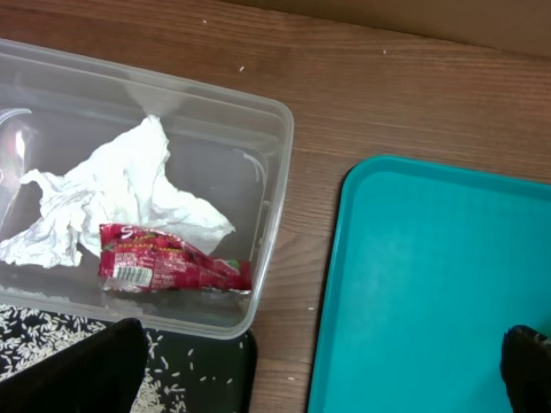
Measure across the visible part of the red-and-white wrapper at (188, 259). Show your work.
Real size: about 12.2 cm
Endpoints: (100, 257), (243, 261)
Size in pixels = sqrt((243 - 100)^2 + (261 - 257)^2) = 143 px
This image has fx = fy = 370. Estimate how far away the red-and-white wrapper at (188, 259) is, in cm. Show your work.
Distance = focal length * real size / size in pixels = 370 * 12.2 / 143 = 31.6 cm
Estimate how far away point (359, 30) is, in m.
0.431
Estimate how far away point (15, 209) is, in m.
0.349
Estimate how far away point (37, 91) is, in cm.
35.6
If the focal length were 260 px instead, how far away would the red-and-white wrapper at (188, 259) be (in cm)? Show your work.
Distance = focal length * real size / size in pixels = 260 * 12.2 / 143 = 22.2 cm
